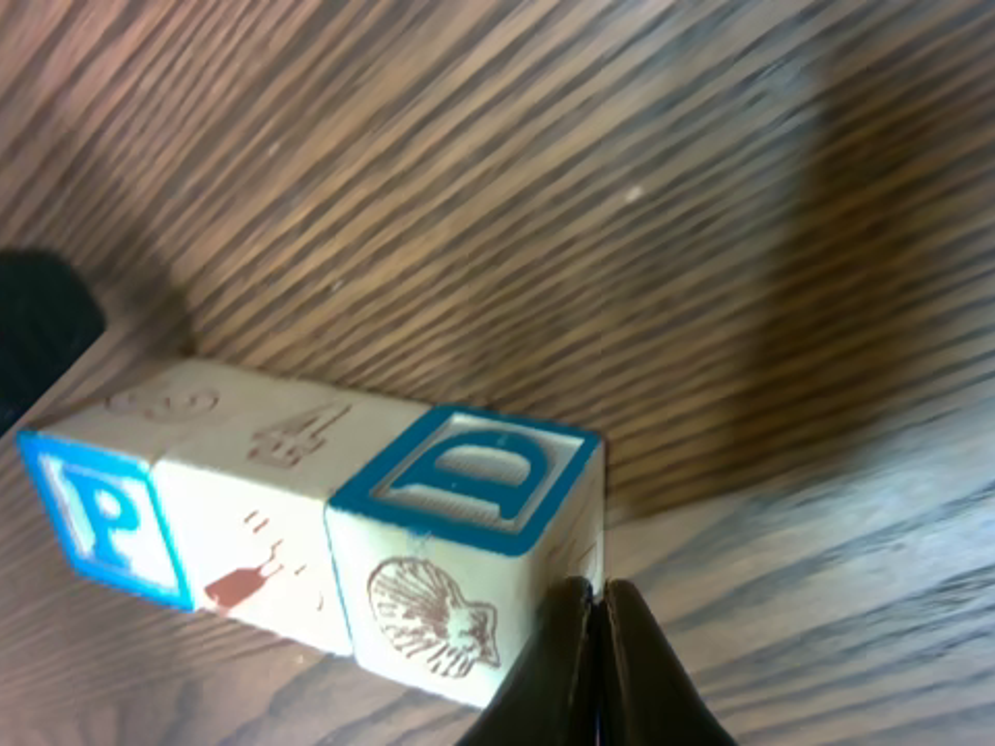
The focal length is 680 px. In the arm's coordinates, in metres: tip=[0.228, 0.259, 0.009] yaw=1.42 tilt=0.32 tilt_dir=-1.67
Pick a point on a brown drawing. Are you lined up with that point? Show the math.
Brown drawing: pixel (438, 624)
Going straight down, the gripper lands at: (631, 534)
Gap right in the picture ≈ -0.018 m
Gap up in the picture ≈ 0.003 m
Picture right, in the arm's axes = (cos(yaw), sin(yaw)) = (cos(1.42), sin(1.42)) = (0.150, 0.989)
Picture up, in the arm's axes = (-sin(yaw), cos(yaw)) = (-0.989, 0.150)
Move = gap right × picture right + gap up × picture up = -0.018 × (0.150, 0.989) + 0.003 × (-0.989, 0.150) = (-0.006, -0.017) m
Goal = tip + move = (0.228, 0.259) + (-0.006, -0.017) = (0.222, 0.242) m
Distance to move = √((-0.006)² + (-0.017)²) = 0.018 m
Lined up (within 0.02 m)? 0.018 < 0.02, so yes
